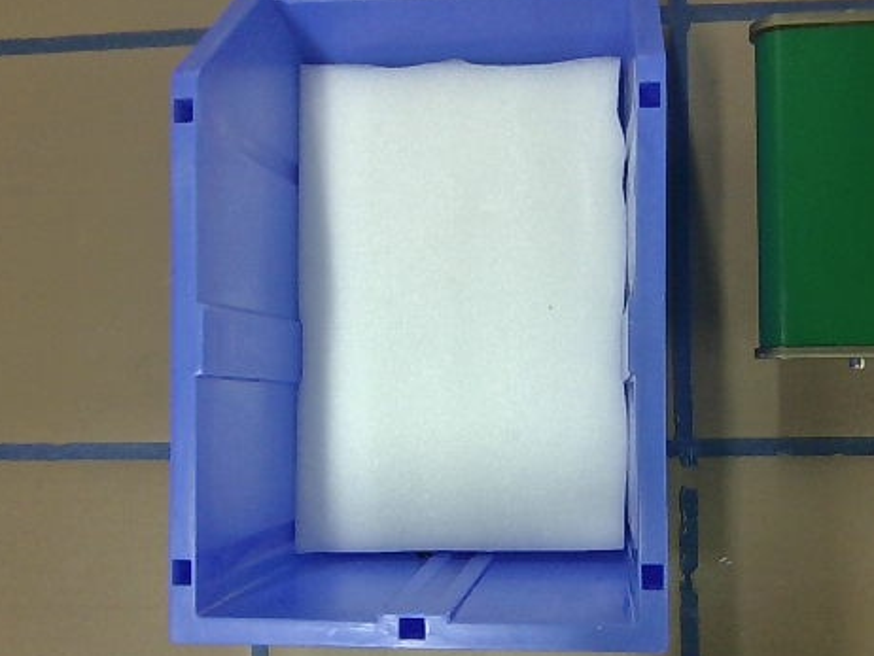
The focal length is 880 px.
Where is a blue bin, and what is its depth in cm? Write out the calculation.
Pixel: (243, 588)
Edge pixels: (174, 298), (664, 298)
Size in pixels = 664 − 174 = 490 px
Physical size ≈ 19.8 cm
Depth = focal length × physical size ÷ size in pixels = 880 × 19.8 ÷ 490 = 35.6 cm
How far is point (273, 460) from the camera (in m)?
0.426
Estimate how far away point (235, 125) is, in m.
0.390
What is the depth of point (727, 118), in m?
0.472
